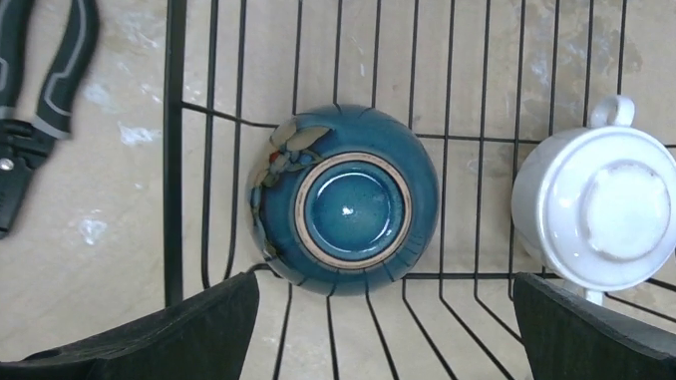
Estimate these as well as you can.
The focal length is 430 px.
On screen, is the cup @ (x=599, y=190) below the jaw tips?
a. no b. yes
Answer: a
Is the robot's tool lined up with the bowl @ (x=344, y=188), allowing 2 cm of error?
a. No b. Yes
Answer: a
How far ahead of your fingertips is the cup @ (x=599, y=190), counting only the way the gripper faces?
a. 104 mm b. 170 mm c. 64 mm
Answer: a
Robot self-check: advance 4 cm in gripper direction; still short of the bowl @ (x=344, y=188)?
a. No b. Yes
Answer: b
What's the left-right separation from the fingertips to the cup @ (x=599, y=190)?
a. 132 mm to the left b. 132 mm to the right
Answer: b
